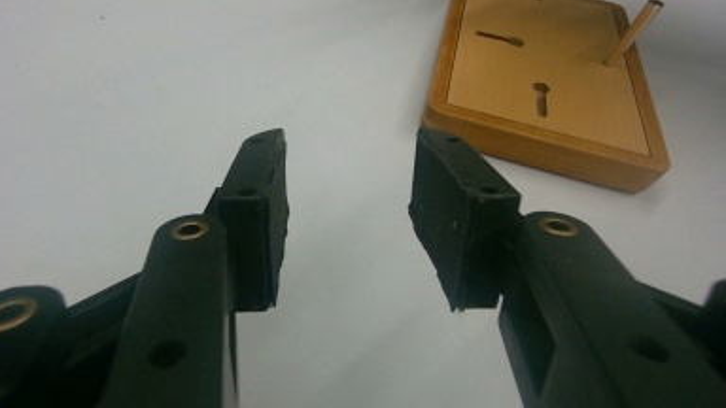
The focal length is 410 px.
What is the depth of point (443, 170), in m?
0.091
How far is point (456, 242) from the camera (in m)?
0.085
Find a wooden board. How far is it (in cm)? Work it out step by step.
Position in the image: (551, 110)
Endpoints: (439, 52), (651, 105)
Span in the image = sqrt((651 - 439)^2 + (105 - 52)^2) = 219 px
Physical span ≈ 13.0 cm
Distance from the camera = focal length * physical span / span in the image = 410 * 13.0 / 219 = 24.3 cm
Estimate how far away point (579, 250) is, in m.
0.068
